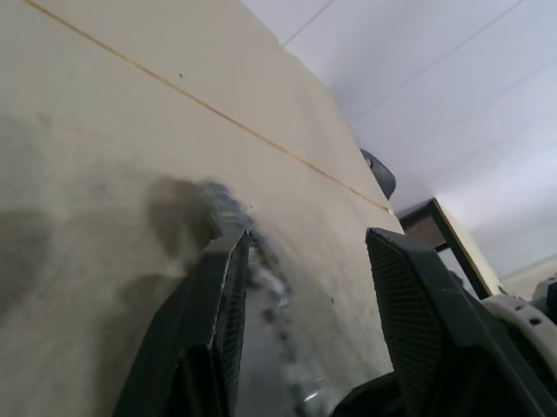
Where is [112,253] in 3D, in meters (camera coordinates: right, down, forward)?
(-0.068, 0.017, 0.137)

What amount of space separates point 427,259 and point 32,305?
0.115 m

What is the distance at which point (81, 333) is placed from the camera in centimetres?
11.0

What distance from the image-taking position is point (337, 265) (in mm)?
326

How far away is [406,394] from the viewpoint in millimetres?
79

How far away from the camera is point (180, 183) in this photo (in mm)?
195

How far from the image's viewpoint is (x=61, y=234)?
124mm

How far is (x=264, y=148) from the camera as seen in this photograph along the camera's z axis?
32.8 cm

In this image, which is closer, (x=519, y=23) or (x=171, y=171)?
(x=171, y=171)

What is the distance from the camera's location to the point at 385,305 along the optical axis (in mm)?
92

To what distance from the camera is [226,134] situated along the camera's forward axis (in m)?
0.281

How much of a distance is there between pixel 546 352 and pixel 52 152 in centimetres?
21.6

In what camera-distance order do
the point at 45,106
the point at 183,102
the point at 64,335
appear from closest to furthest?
the point at 64,335
the point at 45,106
the point at 183,102

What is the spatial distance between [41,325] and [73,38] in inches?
6.60

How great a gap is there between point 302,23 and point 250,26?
178 millimetres

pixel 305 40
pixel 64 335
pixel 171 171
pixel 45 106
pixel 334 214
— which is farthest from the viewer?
pixel 305 40

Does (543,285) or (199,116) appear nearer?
(543,285)

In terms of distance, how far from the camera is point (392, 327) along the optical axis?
85 mm

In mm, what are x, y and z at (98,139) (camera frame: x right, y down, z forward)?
(-89, -35, 165)

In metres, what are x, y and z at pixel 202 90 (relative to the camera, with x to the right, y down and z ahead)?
(-0.066, -0.102, 0.286)

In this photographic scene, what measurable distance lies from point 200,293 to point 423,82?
1.014 meters

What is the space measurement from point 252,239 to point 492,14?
946 millimetres

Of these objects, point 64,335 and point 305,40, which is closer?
point 64,335
